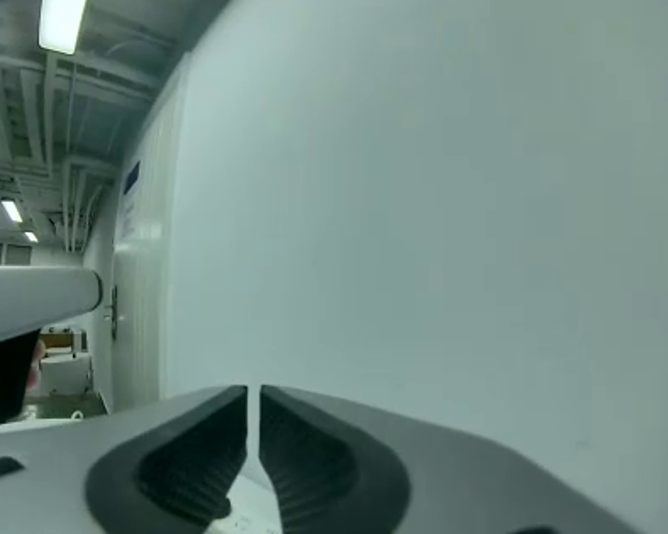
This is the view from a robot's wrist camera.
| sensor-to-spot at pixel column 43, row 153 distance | 100 centimetres |
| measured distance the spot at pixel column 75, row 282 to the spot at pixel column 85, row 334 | 387 centimetres |
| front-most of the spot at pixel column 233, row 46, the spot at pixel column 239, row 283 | the spot at pixel column 239, row 283 |
